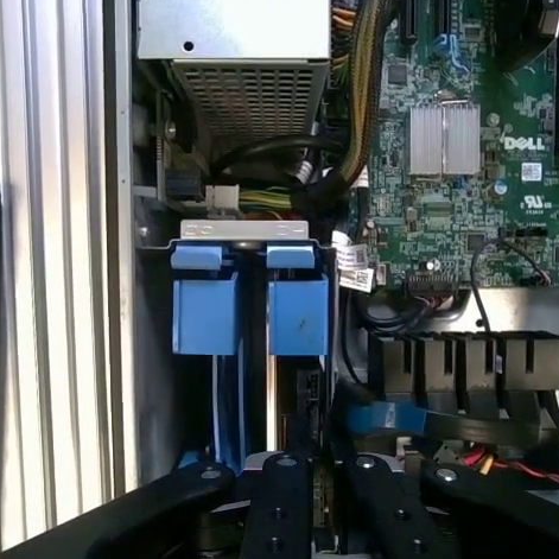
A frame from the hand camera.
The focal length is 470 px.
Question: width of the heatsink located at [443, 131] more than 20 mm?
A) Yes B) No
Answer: A)

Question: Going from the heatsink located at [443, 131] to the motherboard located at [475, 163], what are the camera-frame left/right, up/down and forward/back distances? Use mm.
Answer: Right: 20 mm, then down: 20 mm, then back: 0 mm.

